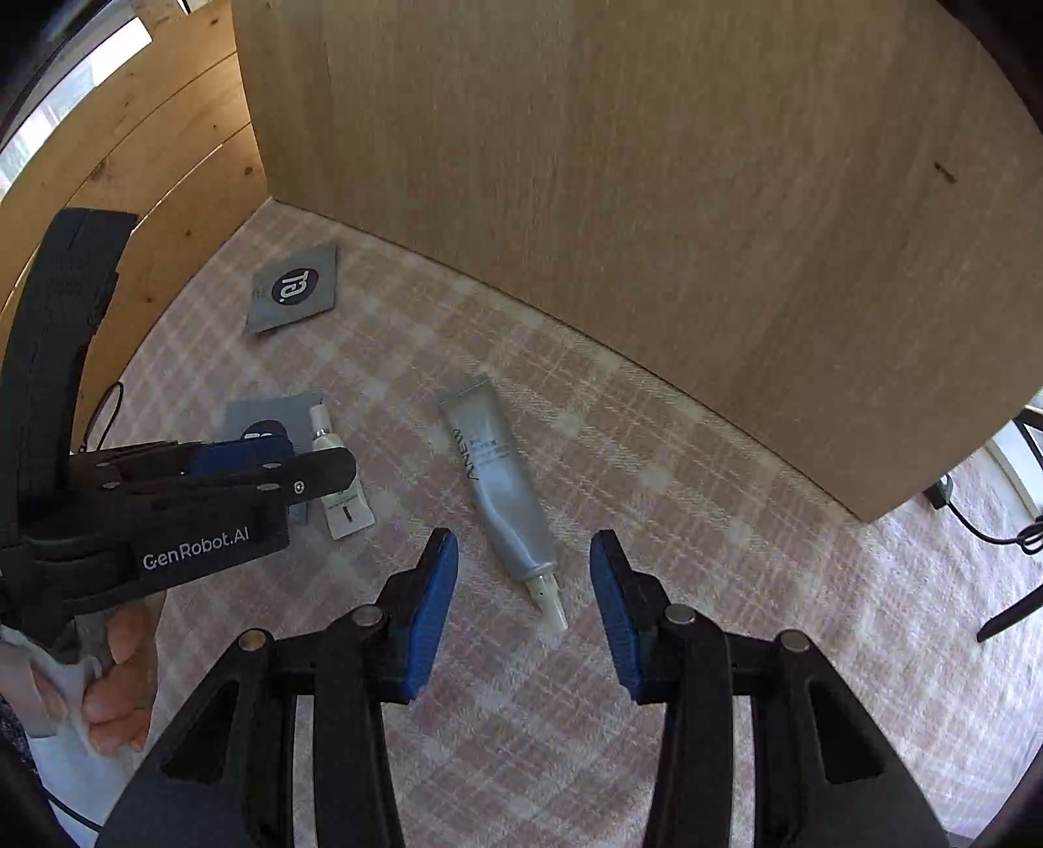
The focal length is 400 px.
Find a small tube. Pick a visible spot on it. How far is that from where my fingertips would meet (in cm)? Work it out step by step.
Where the fingertips would meet: pixel (526, 545), depth ≈ 12.9 cm
Small tube: pixel (494, 466), depth ≈ 17.2 cm
Ahead = object depth - fingertip depth = 17.2 - 12.9 = 4.3 cm
Right of the fingertips ≈ -1.4 cm
Down from the fingertips ≈ -2.3 cm
Total distance = √(ahead² + right² + down²) = √(4.3² + (-1.4)² + (-2.3)²) = 5.1 cm
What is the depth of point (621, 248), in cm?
14.9
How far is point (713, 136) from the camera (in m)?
0.091
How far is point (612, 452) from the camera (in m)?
0.175
